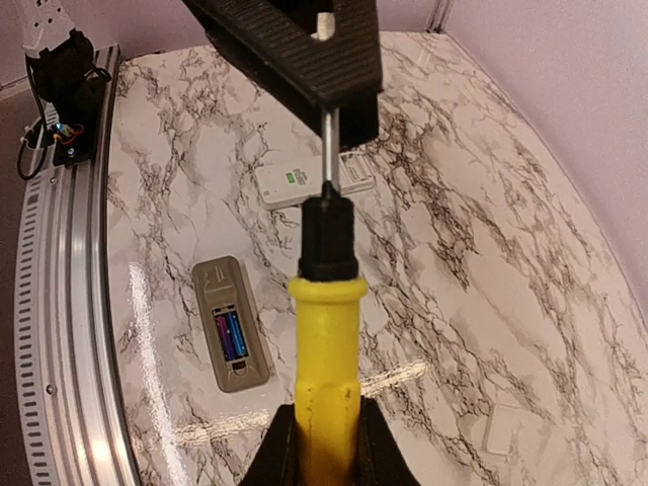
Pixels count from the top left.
Estimate depth: the point at (132, 200). A rough figure will do.
=> 38 cm
Depth to the point at (549, 443), please. A rough figure will do.
=> 29 cm
How much distance separates the camera from the point at (386, 229)? A rough figure will do.
=> 40 cm
